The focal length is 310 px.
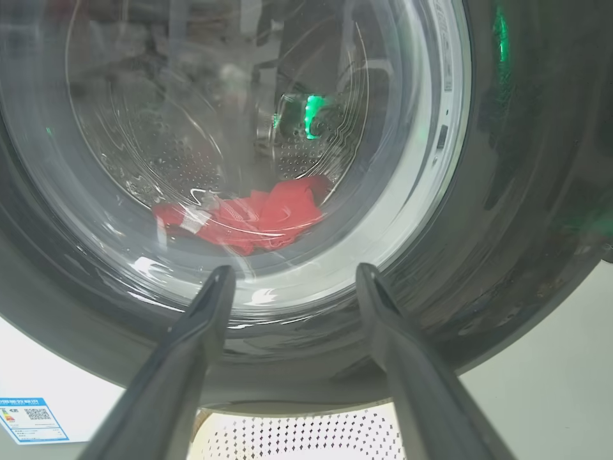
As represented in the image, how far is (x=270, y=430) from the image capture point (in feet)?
1.362

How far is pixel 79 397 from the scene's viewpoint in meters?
0.357

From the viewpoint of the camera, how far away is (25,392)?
33.7cm

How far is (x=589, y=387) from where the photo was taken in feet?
2.012

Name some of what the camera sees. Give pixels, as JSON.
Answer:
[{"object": "washing machine door", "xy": [523, 192]}, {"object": "clothes", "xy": [262, 217]}]

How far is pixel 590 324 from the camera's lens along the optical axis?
0.784 m

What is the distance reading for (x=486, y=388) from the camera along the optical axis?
586 mm
